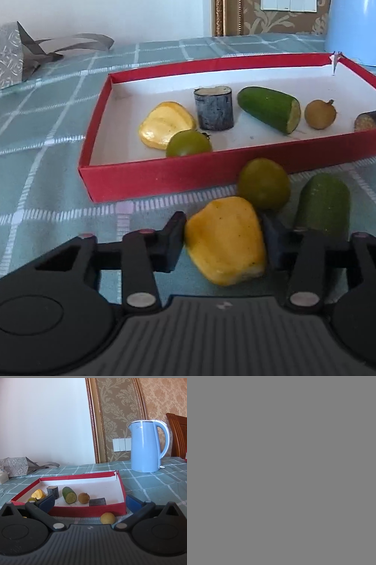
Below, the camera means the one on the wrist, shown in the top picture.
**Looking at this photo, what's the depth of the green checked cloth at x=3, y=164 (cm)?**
Roughly 22.0 cm.

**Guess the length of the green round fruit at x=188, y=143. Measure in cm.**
Roughly 3.1 cm.

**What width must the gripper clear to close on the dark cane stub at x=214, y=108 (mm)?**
Roughly 34 mm.

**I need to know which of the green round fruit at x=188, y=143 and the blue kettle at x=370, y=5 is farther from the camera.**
The blue kettle.

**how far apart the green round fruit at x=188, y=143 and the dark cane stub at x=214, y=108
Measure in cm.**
Roughly 6.8 cm.

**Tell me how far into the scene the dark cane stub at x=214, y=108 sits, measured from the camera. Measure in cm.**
Roughly 24.9 cm.

